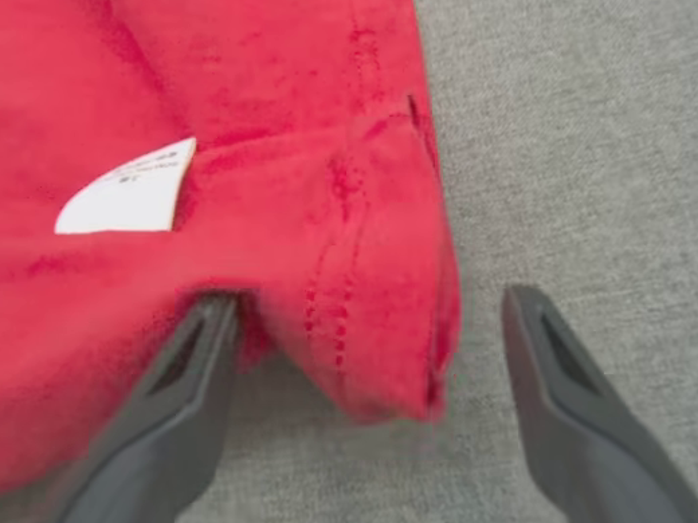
(1) Can you tell how far the surface at <690, 7> is from the camera (inches)? Tell me briefly.
Solution: Estimated at 6.4 inches.
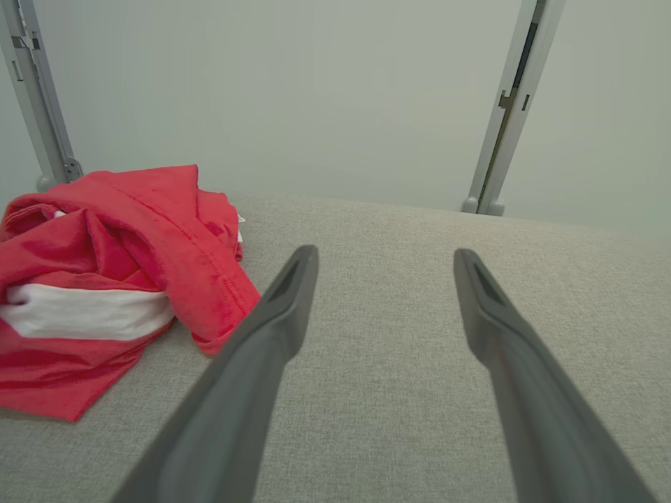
(2) Can you tell how far the surface at <19, 246> is from the camera (inches)? Tell me briefly.
Solution: Estimated at 8.2 inches.
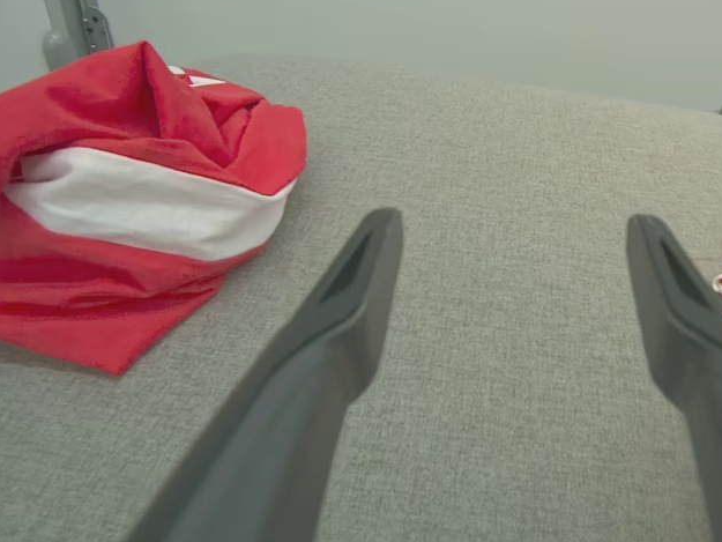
(3) Can you tell how far the surface at <702, 311> is from the camera (inches)? Tell me briefly.
Solution: Estimated at 3.0 inches.
